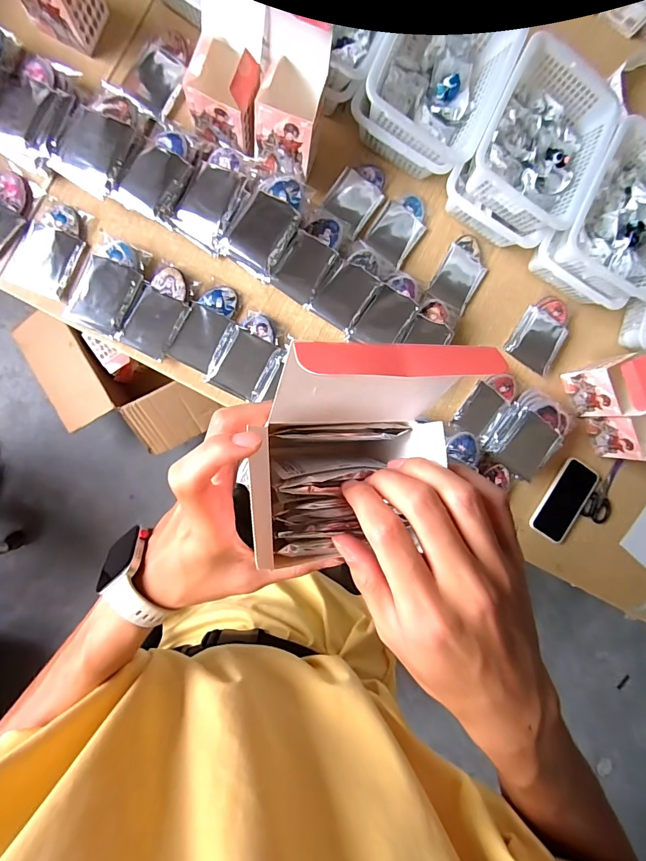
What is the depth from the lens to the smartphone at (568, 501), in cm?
83.2
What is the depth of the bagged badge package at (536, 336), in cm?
79.2
